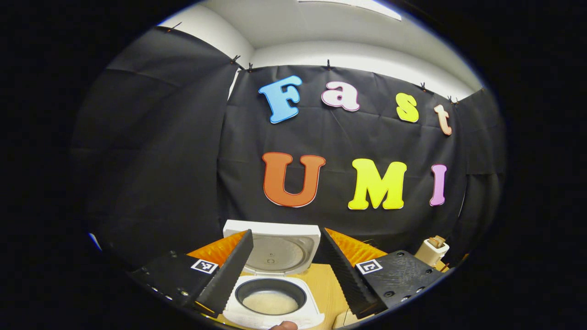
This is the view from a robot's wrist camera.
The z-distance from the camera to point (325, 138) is 684 mm.
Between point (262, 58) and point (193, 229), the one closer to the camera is point (193, 229).
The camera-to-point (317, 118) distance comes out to 697 mm.
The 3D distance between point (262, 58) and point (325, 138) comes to 825 mm.
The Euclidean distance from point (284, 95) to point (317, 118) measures 241 mm.
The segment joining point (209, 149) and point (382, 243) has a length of 1109 mm.
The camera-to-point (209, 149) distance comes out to 669 mm.
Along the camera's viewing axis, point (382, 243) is 605 mm out.
